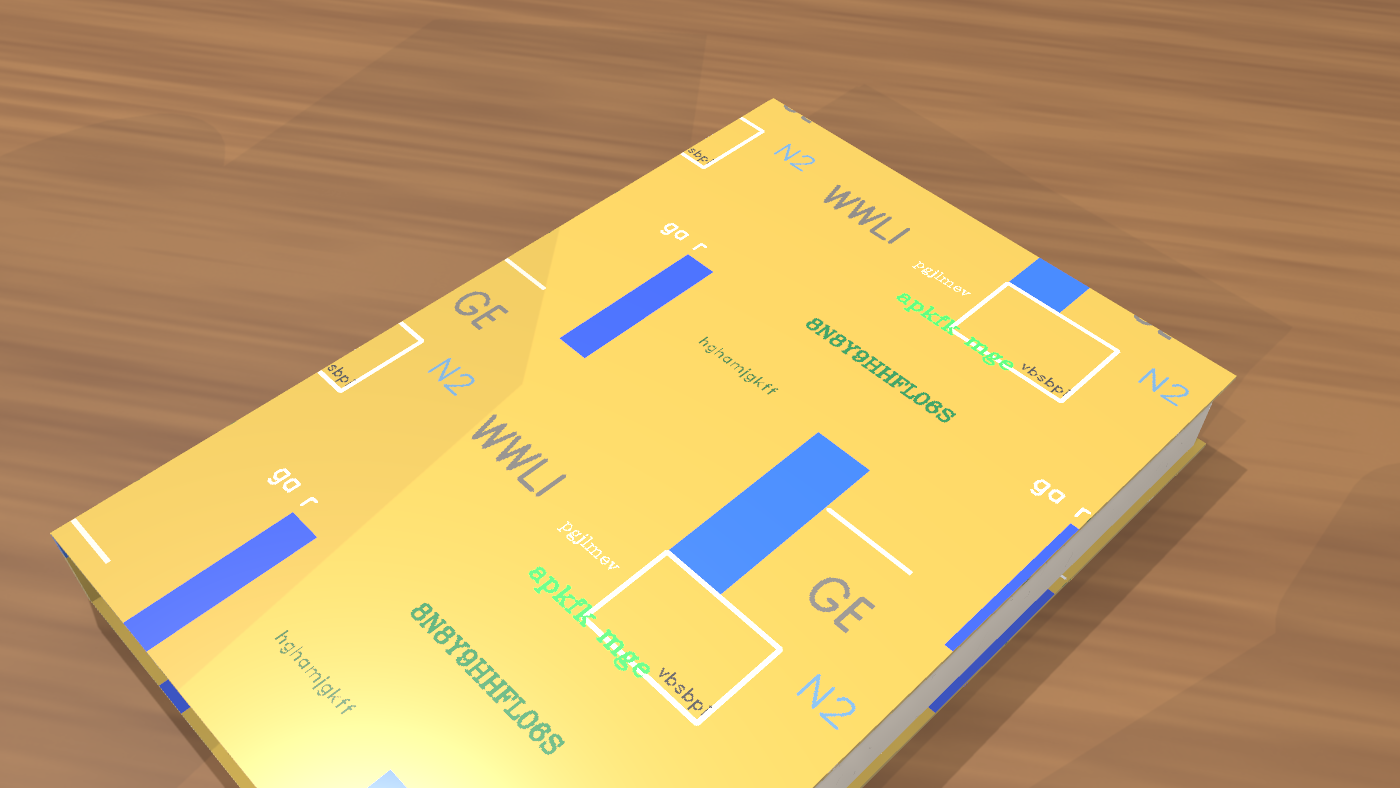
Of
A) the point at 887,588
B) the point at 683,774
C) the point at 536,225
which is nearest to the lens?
the point at 683,774

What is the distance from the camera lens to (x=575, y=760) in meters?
0.194

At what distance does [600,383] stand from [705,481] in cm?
2.9

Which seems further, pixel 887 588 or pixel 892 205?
pixel 892 205

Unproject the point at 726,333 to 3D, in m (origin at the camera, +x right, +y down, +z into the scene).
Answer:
(0.005, -0.011, 0.251)

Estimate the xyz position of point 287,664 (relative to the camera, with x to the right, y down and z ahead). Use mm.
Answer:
(-62, 41, 204)

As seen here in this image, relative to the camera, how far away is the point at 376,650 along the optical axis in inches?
8.10

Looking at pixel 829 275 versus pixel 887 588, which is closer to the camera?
pixel 887 588

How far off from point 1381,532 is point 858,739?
116 millimetres

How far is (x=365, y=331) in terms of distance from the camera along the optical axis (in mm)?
279

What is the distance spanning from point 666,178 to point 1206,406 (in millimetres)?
115

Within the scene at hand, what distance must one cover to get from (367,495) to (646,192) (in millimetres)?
90

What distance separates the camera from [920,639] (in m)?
0.208

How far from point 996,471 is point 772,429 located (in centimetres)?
3.9

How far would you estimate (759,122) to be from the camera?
294 millimetres

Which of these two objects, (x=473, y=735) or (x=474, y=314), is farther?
(x=474, y=314)

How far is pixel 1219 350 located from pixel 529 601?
0.506 ft

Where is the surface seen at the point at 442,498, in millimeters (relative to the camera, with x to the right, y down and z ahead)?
(-43, 17, 225)

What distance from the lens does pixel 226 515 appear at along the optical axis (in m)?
0.222

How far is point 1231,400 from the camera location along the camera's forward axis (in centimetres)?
26.9

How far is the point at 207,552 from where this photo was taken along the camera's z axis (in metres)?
0.217

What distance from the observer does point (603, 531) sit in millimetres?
221

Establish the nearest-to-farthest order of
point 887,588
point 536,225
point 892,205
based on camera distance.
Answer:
point 887,588
point 892,205
point 536,225
